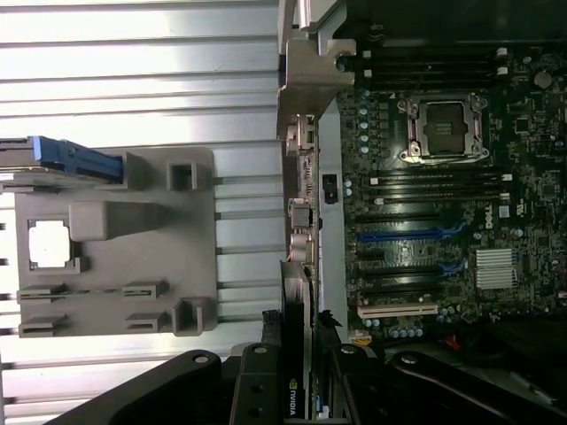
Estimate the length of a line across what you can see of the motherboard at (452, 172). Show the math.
Physical size ≈ 31.0 cm
Endpoints: (452, 50), (452, 331)
Size in pixels = 331 - 50 = 281 px
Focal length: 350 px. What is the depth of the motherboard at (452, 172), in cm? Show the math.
Distance from the camera = focal length * physical size / size in pixels = 350 * 31.0 / 281 = 38.6 cm
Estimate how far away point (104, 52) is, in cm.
39.0
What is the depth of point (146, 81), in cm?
39.2
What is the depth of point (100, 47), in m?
0.39
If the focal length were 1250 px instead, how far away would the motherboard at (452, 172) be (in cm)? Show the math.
Distance from the camera = focal length * physical size / size in pixels = 1250 * 31.0 / 281 = 137.9 cm
